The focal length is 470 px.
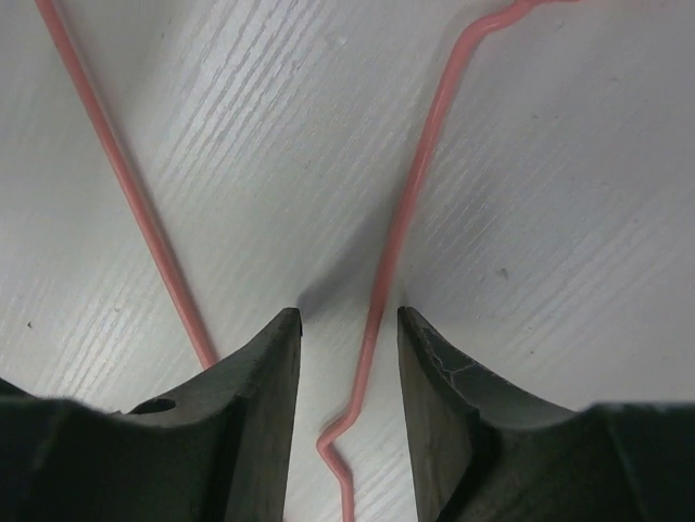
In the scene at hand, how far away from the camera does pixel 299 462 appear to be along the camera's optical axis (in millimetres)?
184

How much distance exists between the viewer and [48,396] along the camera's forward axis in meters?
0.185

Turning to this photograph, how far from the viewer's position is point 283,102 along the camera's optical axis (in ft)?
0.416

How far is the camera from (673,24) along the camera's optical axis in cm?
10.9

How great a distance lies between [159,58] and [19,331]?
0.116 m

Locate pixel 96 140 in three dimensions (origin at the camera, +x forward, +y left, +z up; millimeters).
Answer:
(138, 74, 35)

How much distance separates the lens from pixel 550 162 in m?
0.125

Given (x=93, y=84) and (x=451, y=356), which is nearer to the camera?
(x=451, y=356)

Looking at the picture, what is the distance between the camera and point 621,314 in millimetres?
141

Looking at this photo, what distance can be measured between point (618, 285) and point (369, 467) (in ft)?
0.363

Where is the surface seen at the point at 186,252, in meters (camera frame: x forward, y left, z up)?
(0.150, 0.051, 0.003)

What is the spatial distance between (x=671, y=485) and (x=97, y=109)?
0.491ft

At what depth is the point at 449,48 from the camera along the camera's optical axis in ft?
0.382

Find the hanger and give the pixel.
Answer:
(405,207)

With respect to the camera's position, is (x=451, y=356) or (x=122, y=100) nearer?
(x=451, y=356)

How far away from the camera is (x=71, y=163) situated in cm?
14.2

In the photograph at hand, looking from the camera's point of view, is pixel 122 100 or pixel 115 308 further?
pixel 115 308

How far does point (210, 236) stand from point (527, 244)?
0.313 ft
